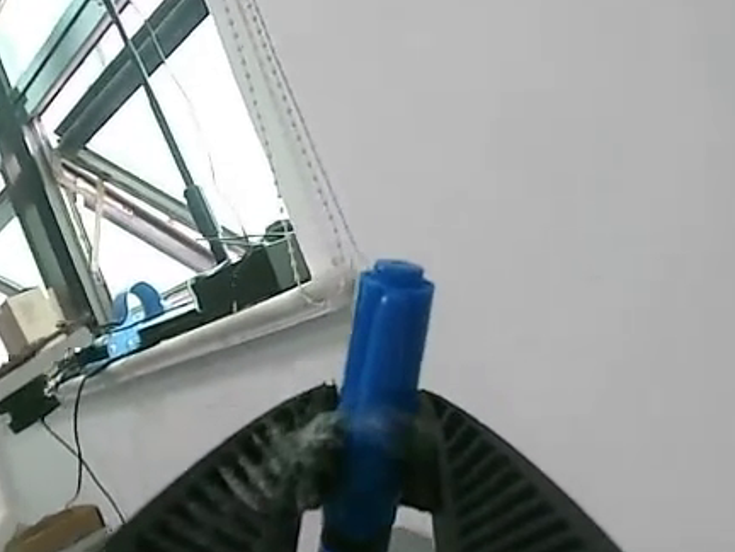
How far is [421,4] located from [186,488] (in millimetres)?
475

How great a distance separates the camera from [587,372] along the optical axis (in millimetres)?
527

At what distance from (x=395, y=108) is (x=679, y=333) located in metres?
0.26

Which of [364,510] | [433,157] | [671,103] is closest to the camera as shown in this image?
[364,510]

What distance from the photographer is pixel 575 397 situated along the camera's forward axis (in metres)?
0.54

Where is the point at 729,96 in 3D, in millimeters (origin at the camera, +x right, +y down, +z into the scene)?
(192, -95, 394)

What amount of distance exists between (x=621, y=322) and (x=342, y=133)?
0.27 metres

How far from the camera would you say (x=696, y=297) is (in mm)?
448

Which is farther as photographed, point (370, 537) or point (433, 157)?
point (433, 157)

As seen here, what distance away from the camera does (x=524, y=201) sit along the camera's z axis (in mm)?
514

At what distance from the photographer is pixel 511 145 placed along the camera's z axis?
50.6 centimetres

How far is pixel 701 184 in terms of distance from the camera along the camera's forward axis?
0.42 meters

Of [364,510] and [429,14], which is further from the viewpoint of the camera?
[429,14]

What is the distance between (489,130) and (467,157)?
3.0cm

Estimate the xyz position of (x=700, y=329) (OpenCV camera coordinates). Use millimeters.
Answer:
(201, 33, 454)

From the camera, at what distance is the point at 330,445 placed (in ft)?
0.38

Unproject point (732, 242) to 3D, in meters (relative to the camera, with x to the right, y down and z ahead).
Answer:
(0.206, -0.019, 0.420)

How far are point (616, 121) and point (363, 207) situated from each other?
0.24 metres

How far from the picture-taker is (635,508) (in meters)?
0.53

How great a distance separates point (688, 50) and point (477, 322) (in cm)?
25.8

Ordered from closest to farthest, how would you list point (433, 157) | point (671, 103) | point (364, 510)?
point (364, 510), point (671, 103), point (433, 157)

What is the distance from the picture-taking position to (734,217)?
41.5 cm

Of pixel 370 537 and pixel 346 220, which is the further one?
pixel 346 220
